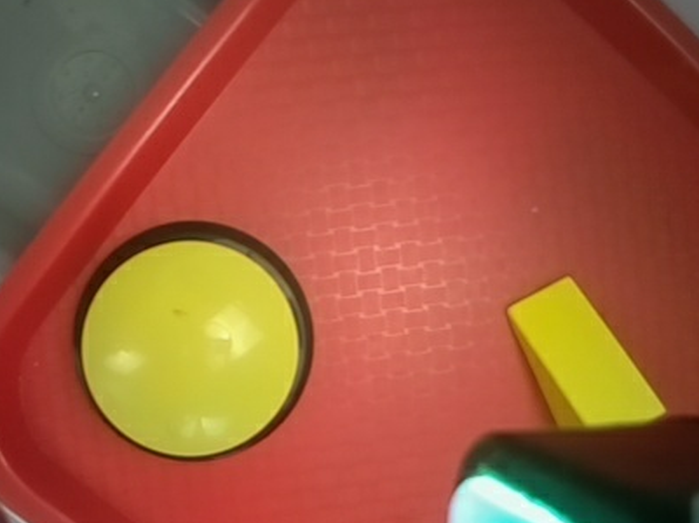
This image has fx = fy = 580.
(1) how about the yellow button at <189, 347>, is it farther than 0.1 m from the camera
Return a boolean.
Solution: True
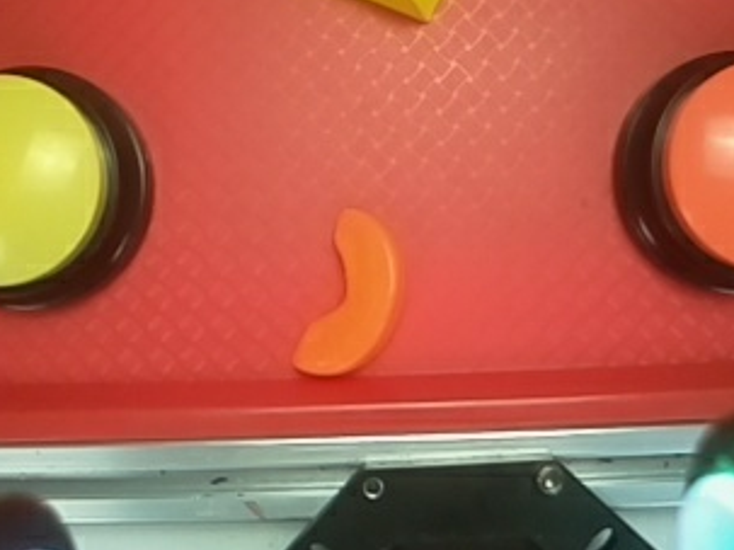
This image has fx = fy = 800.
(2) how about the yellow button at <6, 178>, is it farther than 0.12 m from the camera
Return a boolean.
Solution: True
